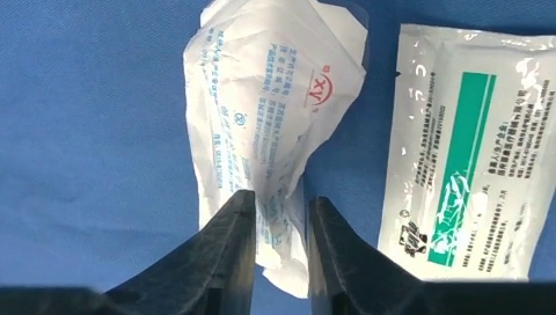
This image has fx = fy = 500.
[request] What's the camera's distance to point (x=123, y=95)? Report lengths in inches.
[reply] 7
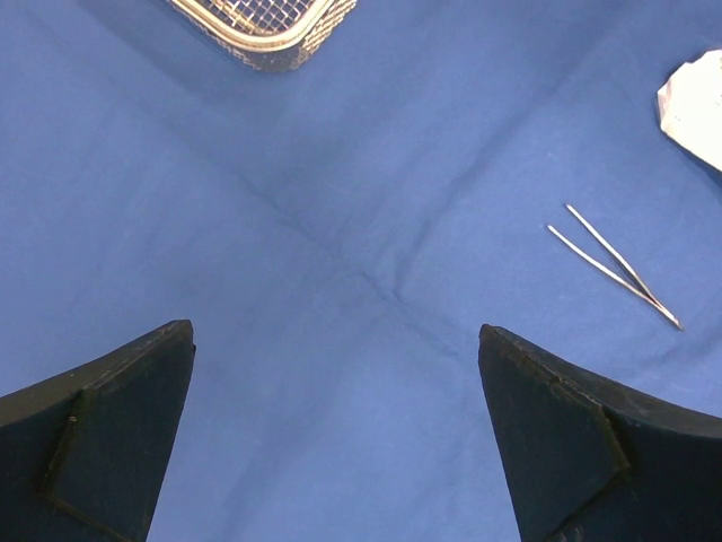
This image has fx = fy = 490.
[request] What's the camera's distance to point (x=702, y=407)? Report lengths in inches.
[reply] 12
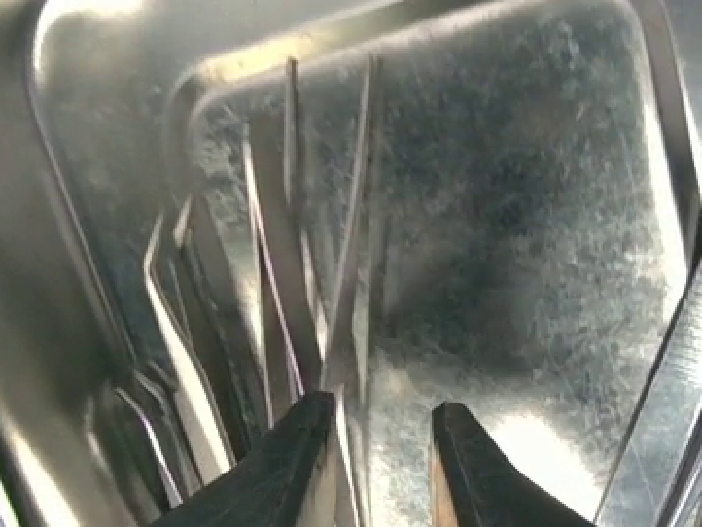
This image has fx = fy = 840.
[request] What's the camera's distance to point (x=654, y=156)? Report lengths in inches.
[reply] 6
